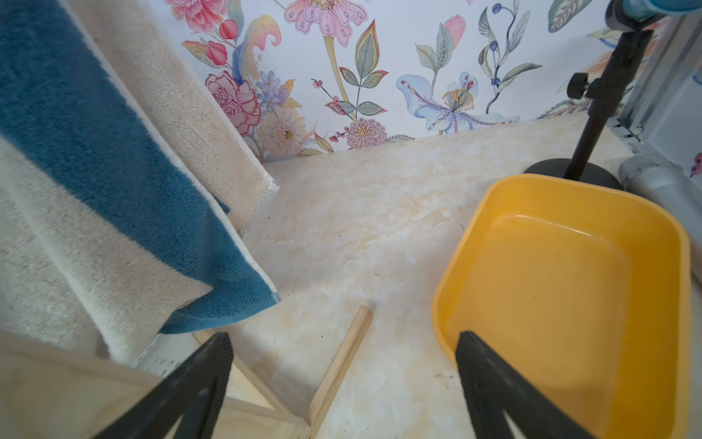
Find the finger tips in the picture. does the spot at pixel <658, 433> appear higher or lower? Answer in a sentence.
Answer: In the picture, the spot at pixel <658, 433> appears lower than the finger tips.
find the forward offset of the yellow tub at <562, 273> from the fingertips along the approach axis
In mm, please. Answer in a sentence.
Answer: The approach-axis offset between the TCP and the yellow tub at <562, 273> is 164 mm.
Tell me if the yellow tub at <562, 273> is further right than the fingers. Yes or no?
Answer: yes
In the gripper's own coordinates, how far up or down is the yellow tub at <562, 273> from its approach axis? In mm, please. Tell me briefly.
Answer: You'd move 101 mm down.
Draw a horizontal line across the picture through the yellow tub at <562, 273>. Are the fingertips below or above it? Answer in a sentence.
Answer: The fingertips appear below the yellow tub at <562, 273> in the picture.
